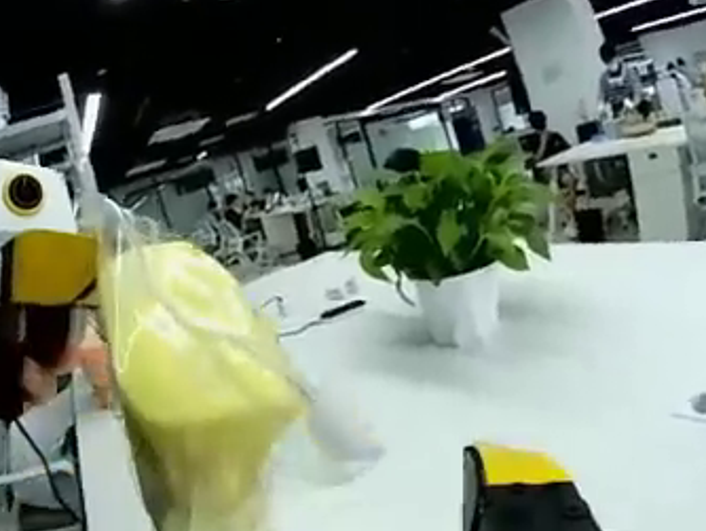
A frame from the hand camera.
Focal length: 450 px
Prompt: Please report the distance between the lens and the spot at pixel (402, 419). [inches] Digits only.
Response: 23.0

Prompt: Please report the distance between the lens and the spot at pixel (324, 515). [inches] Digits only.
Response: 16.8

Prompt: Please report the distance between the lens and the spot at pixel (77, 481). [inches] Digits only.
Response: 33.7

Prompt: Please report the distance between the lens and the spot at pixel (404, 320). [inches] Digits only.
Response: 37.3

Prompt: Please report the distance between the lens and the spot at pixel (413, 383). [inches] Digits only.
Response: 26.5

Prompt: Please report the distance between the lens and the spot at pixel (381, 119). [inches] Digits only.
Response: 237.4

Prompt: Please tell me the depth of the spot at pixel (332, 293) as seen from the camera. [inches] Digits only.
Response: 49.1

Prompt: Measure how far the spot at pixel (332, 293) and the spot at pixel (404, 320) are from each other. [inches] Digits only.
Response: 13.6

